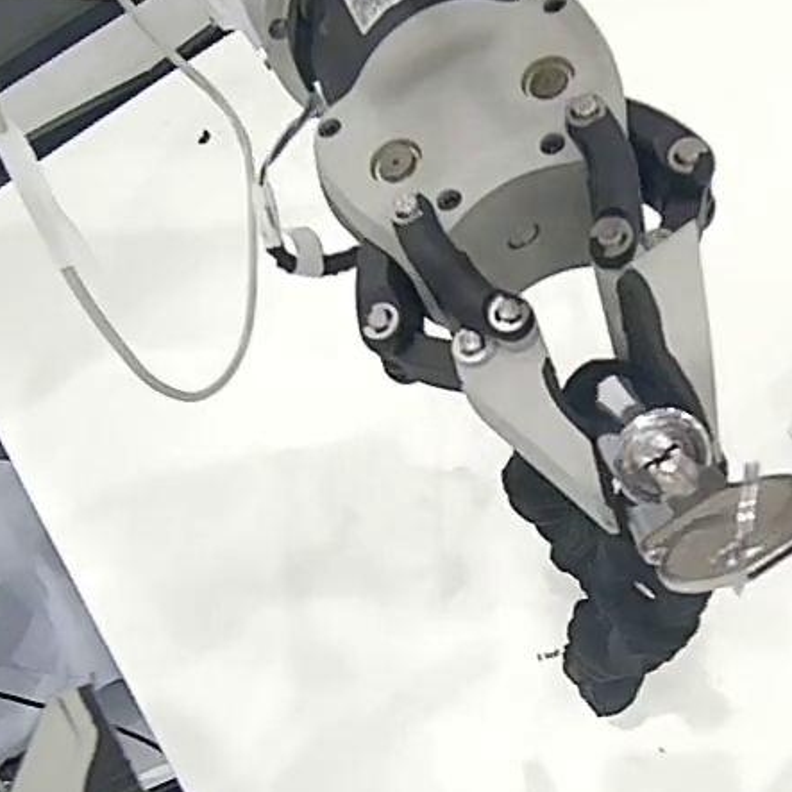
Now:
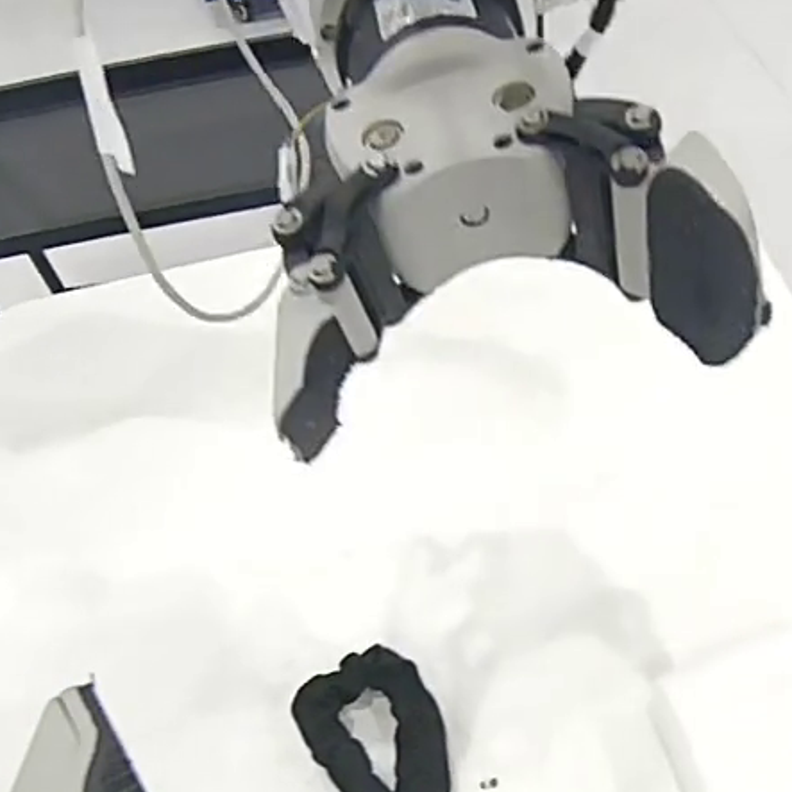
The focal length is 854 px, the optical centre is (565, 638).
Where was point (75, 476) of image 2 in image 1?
[114, 385]
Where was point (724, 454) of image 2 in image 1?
[772, 142]
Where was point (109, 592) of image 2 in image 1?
[211, 491]
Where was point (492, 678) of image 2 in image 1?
hidden
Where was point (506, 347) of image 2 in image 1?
hidden
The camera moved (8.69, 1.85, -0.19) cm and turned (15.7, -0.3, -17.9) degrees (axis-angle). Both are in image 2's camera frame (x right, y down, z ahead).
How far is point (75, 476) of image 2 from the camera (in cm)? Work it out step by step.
Same point in image 1: (114, 385)
Lens distortion: small
With the camera's turn undone = (114, 385) rotated by (-15.7, 0.3, 17.9) degrees = (205, 507)
Shift in x = 205 - 75 = 130 px
Pixels from centre = 205 - 565 = -360 px
Depth = (focal length × move right - pixels from centre × move ahead) / shift = (854 × 8.69 - (-360) × (-0.19)) / 130 = (7421.26 - 68.4) / 130 = 7352.86 / 130 = 56.6 cm
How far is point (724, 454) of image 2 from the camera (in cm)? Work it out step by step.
Same point in image 1: (772, 142)
Lens distortion: too large to triangulate
Depth by eye ≈ 55.5 cm
